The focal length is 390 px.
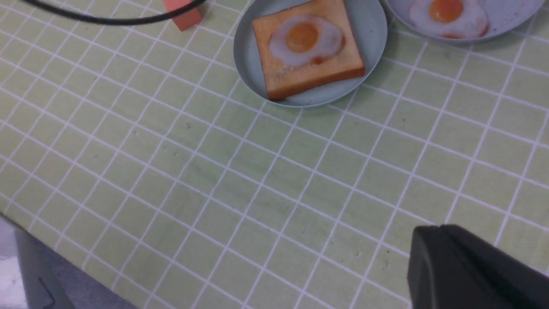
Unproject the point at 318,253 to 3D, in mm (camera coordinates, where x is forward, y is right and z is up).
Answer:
(404, 37, -95)

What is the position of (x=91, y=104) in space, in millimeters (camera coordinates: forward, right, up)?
(532, -260, 77)

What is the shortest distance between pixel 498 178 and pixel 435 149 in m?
0.065

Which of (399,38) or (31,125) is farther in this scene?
(31,125)

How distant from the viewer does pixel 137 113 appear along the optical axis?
1.675 ft

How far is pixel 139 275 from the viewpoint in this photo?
1.432 ft

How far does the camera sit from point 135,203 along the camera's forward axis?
46.7 cm

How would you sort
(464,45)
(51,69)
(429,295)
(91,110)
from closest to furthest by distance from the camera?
(429,295), (464,45), (91,110), (51,69)

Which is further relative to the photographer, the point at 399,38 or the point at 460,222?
the point at 399,38

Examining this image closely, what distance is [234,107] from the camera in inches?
19.03

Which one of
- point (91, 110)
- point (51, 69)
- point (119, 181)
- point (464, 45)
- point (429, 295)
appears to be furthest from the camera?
point (51, 69)

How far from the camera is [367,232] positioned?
40.1 centimetres

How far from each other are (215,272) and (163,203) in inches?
4.19

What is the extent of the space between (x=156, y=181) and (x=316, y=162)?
0.638ft

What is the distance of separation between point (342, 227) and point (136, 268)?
23.6 cm

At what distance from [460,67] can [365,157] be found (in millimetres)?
148

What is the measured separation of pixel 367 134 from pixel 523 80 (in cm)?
17.3

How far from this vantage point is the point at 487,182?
393 mm

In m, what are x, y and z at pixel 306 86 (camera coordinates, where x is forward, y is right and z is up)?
(0.455, 0.027, 0.089)

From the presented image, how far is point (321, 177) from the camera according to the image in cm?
43.1

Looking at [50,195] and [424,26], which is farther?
[50,195]

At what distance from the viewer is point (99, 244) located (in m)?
0.459

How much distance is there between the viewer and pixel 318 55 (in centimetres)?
45.5
